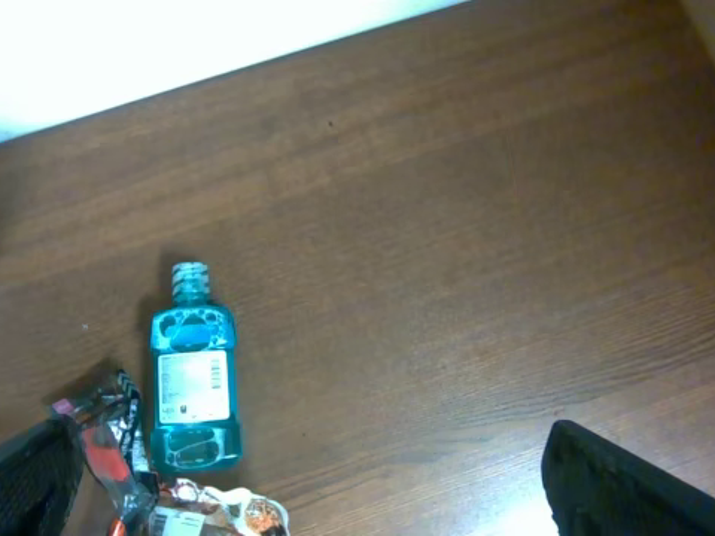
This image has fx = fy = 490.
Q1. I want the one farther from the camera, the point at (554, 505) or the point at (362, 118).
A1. point at (362, 118)

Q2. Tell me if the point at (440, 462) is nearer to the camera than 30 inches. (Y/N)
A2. Y.

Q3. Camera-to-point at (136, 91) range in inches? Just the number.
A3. 18.2

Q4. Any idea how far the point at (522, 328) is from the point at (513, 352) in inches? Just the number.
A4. 1.0

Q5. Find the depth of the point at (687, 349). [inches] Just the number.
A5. 19.0

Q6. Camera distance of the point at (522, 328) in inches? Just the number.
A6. 18.5

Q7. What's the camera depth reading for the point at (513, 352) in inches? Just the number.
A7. 18.3

